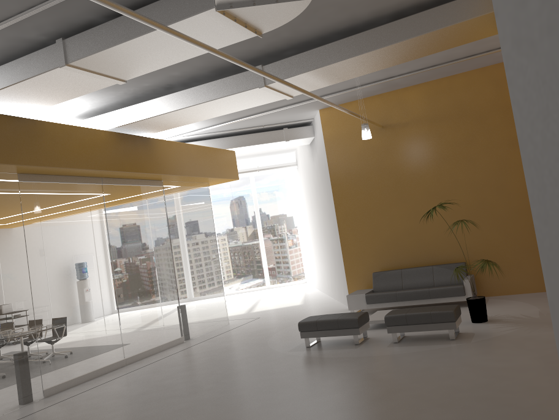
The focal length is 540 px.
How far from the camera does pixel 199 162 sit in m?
11.5

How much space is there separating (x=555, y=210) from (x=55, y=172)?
278 inches

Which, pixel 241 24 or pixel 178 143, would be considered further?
pixel 178 143

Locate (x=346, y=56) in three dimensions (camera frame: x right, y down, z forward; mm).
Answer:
(923, -2114, 7456)

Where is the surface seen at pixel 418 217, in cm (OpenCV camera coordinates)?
(290, 16, 1141)

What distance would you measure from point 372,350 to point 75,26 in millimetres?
5700

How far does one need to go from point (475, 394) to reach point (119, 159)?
6667 millimetres

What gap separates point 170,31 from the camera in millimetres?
4949

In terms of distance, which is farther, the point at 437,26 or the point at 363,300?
the point at 363,300

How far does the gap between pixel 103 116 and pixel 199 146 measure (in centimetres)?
263

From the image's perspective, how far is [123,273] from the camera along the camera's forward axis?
9.66m

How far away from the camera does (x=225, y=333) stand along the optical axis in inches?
444

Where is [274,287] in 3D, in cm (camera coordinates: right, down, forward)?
(-17, 282, 1999)

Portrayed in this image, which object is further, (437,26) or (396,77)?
(396,77)

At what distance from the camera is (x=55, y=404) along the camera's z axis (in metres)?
7.33

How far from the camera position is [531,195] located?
4.09 m

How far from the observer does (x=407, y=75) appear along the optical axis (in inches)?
407

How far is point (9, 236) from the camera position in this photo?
25.3 feet

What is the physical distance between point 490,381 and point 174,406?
3.51 m

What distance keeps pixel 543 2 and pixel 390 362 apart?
4694mm

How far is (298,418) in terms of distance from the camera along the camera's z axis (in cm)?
533

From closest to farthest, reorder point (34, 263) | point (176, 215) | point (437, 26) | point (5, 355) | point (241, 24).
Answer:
point (241, 24)
point (437, 26)
point (5, 355)
point (34, 263)
point (176, 215)

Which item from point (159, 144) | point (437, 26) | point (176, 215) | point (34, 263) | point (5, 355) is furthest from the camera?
point (176, 215)
